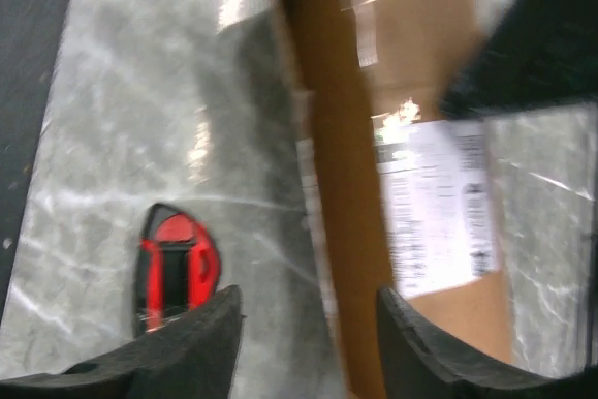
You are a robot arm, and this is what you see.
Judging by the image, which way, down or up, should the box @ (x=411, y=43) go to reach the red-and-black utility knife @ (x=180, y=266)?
down
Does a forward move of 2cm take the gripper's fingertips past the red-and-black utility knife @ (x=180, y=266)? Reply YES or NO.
NO
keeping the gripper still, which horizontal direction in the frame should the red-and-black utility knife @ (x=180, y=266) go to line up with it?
right
